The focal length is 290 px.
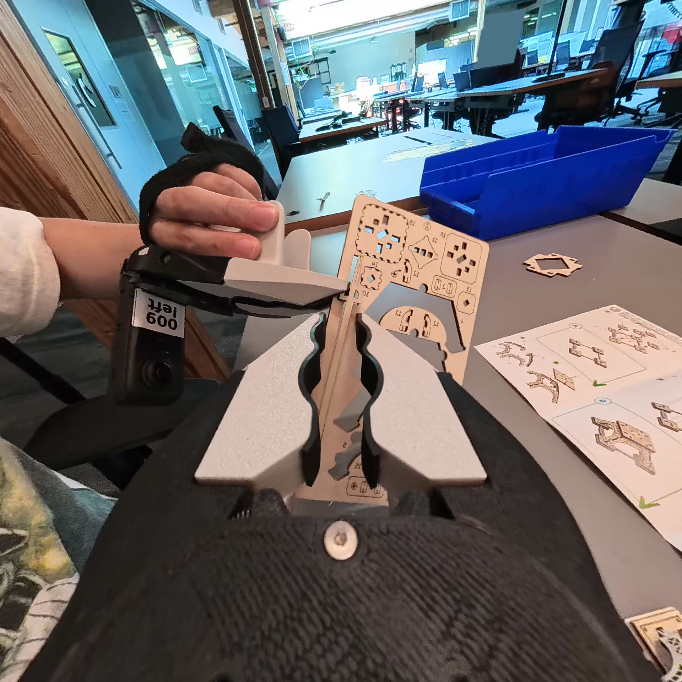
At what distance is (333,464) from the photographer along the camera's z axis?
0.152m

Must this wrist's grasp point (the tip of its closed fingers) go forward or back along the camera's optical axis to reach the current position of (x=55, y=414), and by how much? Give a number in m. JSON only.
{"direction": "forward", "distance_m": 0.223}

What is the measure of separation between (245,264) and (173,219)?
7.1 centimetres

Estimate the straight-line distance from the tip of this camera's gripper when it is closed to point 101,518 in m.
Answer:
0.268

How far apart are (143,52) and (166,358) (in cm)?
578.3

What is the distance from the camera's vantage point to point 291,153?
286.1 centimetres

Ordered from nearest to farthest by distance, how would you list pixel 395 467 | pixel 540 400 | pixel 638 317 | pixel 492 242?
pixel 395 467 < pixel 540 400 < pixel 638 317 < pixel 492 242

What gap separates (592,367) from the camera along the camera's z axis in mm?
250

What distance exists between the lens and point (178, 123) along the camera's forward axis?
4.282 meters

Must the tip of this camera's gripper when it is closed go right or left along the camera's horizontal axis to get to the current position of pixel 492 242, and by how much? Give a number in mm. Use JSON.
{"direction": "right", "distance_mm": 245}

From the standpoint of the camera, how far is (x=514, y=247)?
1.440ft

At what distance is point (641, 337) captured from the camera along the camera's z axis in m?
0.267

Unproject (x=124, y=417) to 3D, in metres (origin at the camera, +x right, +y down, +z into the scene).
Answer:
(-0.265, 0.093, 0.350)

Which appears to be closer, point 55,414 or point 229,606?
point 229,606

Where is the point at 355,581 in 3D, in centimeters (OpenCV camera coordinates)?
(0.2, 3.8, 4.5)

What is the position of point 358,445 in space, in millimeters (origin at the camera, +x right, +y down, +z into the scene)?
(10, 56, 154)

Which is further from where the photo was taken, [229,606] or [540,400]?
[540,400]

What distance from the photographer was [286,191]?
3.033 ft

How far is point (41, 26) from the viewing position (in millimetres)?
2756

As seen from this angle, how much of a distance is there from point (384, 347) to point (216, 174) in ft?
0.542

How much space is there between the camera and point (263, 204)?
0.527 feet

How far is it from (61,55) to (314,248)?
14.998 ft

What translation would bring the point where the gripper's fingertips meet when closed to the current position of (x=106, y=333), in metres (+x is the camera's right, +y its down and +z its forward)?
(-0.590, -0.005, 0.567)

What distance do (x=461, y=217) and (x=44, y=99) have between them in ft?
2.545

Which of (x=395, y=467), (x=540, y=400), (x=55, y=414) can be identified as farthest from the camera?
(x=55, y=414)

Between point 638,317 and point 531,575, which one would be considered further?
point 638,317

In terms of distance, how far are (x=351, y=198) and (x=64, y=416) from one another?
2.271ft
